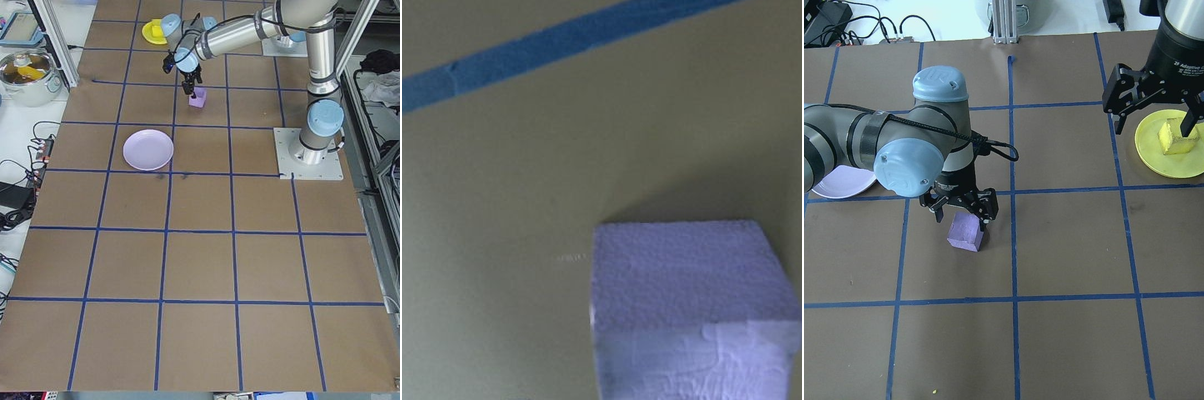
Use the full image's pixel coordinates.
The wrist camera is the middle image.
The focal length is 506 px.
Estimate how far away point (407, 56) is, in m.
0.156
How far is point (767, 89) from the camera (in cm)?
16.8
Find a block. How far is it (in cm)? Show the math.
Location: (692, 348)
Opposite edges: (594, 352), (801, 340)
Span in pixels = sqrt((801 - 594)^2 + (352 - 340)^2) = 207 px
Physical span: about 5.6 cm
Distance = focal length * physical span / span in pixels = 506 * 5.6 / 207 = 13.7 cm
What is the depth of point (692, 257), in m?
0.166
